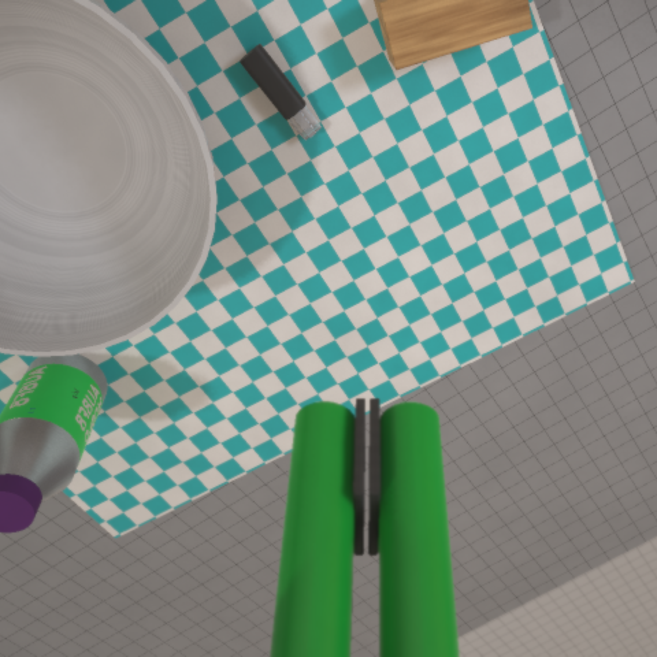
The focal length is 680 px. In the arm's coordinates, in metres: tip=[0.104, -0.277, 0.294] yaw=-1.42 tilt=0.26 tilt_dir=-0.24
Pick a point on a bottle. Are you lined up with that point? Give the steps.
Bottle: pixel (37, 440)
Where the gripper would land: (318, 97)
Offset right in the image ≈ -0.161 m
Offset up in the image ≈ -0.164 m
Image right, in the arm's axes = (cos(yaw), sin(yaw)) = (cos(-1.42), sin(-1.42)) = (0.150, -0.989)
Image up, in the arm's axes = (-sin(yaw), cos(yaw)) = (0.989, 0.150)
Move = offset right × image right + offset up × image up = -0.161 × (0.150, -0.989) + (-0.164) × (0.989, 0.150) = (-0.186, 0.135) m
New position = tip + move = (0.104, -0.277) + (-0.186, 0.135) = (-0.082, -0.142) m
Length of the move = √((-0.186)² + 0.135²) = 0.230 m
Lined up (within 0.02 m)? 0.230 ≥ 0.02, so no
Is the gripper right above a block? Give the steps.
Block: pixel (445, 26)
Where the gripper would land: (318, 97)
Offset right in the image ≈ 0.064 m
Offset up in the image ≈ 0.042 m
Image right, in the arm's axes = (cos(yaw), sin(yaw)) = (cos(-1.42), sin(-1.42)) = (0.150, -0.989)
Image up, in the arm's axes = (-sin(yaw), cos(yaw)) = (0.989, 0.150)
Move = offset right × image right + offset up × image up = 0.064 × (0.150, -0.989) + 0.042 × (0.989, 0.150) = (0.051, -0.057) m
New position = tip + move = (0.104, -0.277) + (0.051, -0.057) = (0.155, -0.334) m
Length of the move = √(0.051² + (-0.057)²) = 0.076 m
Lined up (within 0.02 m)? 0.076 ≥ 0.02, so no
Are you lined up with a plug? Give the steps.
Plug: pixel (279, 91)
Where the gripper would land: (318, 97)
Offset right in the image ≈ -0.021 m
Offset up in the image ≈ 0.006 m
Image right, in the arm's axes = (cos(yaw), sin(yaw)) = (cos(-1.42), sin(-1.42)) = (0.150, -0.989)
Image up, in the arm's axes = (-sin(yaw), cos(yaw)) = (0.989, 0.150)
Move = offset right × image right + offset up × image up = -0.021 × (0.150, -0.989) + 0.006 × (0.989, 0.150) = (0.003, 0.022) m
New position = tip + move = (0.104, -0.277) + (0.003, 0.022) = (0.107, -0.255) m
Length of the move = √(0.003² + 0.022²) = 0.022 m
Lined up (within 0.02 m)? 0.022 ≥ 0.02, so no
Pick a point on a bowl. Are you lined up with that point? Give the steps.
Bowl: pixel (7, 169)
Where the gripper would land: (318, 97)
Offset right in the image ≈ -0.173 m
Offset up in the image ≈ -0.036 m
Image right, in the arm's axes = (cos(yaw), sin(yaw)) = (cos(-1.42), sin(-1.42)) = (0.150, -0.989)
Image up, in the arm's axes = (-sin(yaw), cos(yaw)) = (0.989, 0.150)
Move = offset right × image right + offset up × image up = -0.173 × (0.150, -0.989) + (-0.036) × (0.989, 0.150) = (-0.062, 0.166) m
New position = tip + move = (0.104, -0.277) + (-0.062, 0.166) = (0.042, -0.111) m
Length of the move = √((-0.062)² + 0.166²) = 0.177 m
Lined up (within 0.02 m)? 0.177 ≥ 0.02, so no
